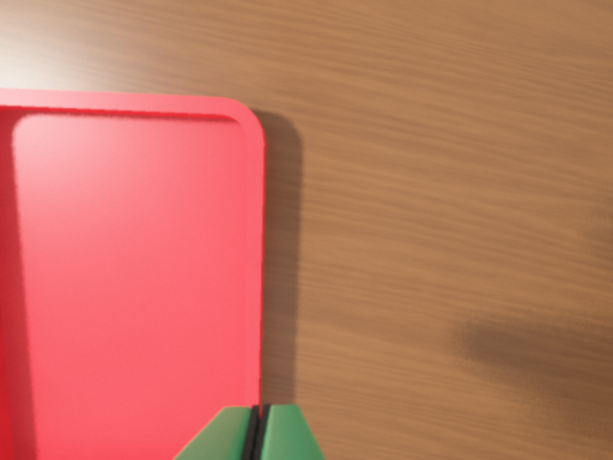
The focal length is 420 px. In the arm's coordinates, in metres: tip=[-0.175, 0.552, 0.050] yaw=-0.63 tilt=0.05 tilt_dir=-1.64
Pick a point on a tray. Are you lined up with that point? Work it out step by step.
Tray: pixel (127, 271)
Where the gripper would land: (278, 284)
Error right in the image ≈ -0.067 m
Error up in the image ≈ 0.009 m
Image right, in the arm's axes = (cos(yaw), sin(yaw)) = (cos(-0.63), sin(-0.63)) = (0.808, -0.589)
Image up, in the arm's axes = (-sin(yaw), cos(yaw)) = (0.589, 0.808)
Move = error right × image right + error up × image up = -0.067 × (0.808, -0.589) + 0.009 × (0.589, 0.808) = (-0.049, 0.047) m
Target = tip + move = (-0.175, 0.552) + (-0.049, 0.047) = (-0.224, 0.599) m
Length of the move = √((-0.049)² + 0.047²) = 0.068 m
Lined up (within 0.02 m)? 0.068 ≥ 0.02, so no
